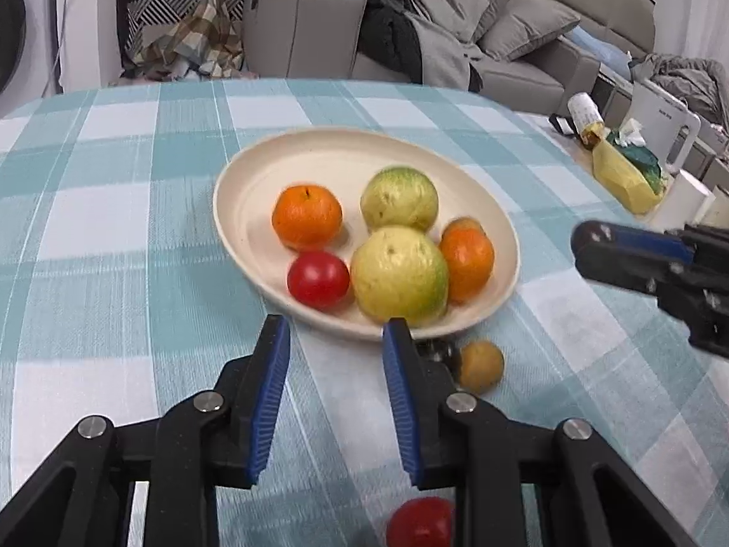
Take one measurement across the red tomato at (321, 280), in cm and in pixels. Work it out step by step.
Actual span ≈ 3.6 cm
Edges: (286, 282), (350, 279)
Span in the image = sqrt((350 - 286)^2 + (282 - 279)^2) = 64 px
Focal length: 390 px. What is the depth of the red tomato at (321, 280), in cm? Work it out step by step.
Depth = focal length * actual span / span in the image = 390 * 3.6 / 64 = 21.9 cm
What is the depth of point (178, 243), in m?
0.26
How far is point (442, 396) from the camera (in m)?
0.08
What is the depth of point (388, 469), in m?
0.17
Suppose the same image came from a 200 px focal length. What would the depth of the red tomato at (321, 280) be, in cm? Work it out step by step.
Depth = focal length * actual span / span in the image = 200 * 3.6 / 64 = 11.2 cm
